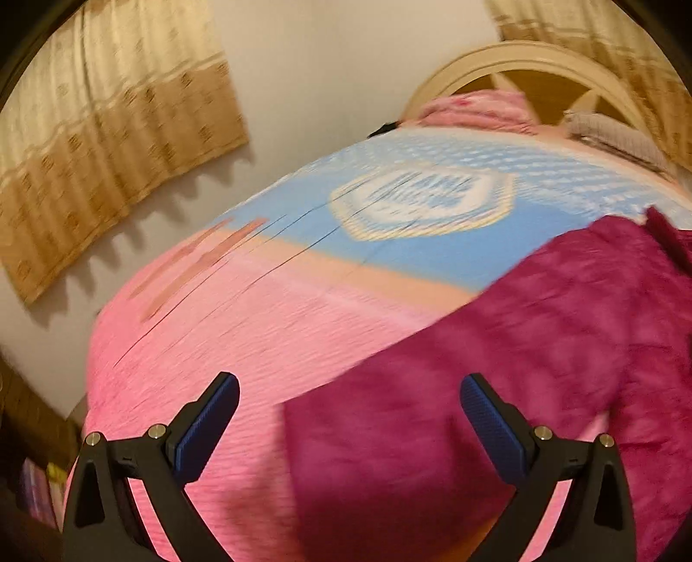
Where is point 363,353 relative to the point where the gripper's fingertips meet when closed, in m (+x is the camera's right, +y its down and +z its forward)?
(0.012, 0.005, 0.077)

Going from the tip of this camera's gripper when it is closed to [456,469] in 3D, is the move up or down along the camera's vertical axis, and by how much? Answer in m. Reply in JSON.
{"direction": "down", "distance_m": 0.056}

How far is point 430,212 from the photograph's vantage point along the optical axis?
1.179 ft

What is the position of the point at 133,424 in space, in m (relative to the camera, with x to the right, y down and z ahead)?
(-0.211, 0.120, 0.180)

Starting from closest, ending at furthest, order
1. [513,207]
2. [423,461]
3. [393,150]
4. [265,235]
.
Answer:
1. [423,461]
2. [513,207]
3. [265,235]
4. [393,150]

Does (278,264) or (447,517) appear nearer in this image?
(447,517)

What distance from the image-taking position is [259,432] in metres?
0.168

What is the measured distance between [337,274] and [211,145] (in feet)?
4.159

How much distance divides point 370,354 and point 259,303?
0.468ft

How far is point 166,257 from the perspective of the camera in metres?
0.483

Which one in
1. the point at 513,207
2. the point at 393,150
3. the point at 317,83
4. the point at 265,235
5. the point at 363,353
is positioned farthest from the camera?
the point at 317,83

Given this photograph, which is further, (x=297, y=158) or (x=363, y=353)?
(x=297, y=158)

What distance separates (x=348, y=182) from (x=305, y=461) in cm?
53.2

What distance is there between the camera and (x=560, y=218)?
29.0 cm

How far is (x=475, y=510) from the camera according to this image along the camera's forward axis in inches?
3.80

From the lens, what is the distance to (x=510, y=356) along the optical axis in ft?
0.534

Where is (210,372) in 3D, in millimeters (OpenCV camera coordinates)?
(-127, 65, 219)

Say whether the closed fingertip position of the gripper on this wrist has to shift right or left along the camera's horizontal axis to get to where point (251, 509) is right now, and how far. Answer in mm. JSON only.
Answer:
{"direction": "left", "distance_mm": 60}

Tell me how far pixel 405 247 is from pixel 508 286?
13.6 centimetres

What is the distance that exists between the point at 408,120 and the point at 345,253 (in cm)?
157.5

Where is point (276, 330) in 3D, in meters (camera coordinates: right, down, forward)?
(-0.068, 0.027, 0.247)

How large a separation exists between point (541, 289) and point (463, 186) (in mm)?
300

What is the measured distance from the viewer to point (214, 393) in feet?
0.285

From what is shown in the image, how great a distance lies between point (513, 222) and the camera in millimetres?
302

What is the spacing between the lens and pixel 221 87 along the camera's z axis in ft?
3.065

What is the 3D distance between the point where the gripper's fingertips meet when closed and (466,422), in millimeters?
80
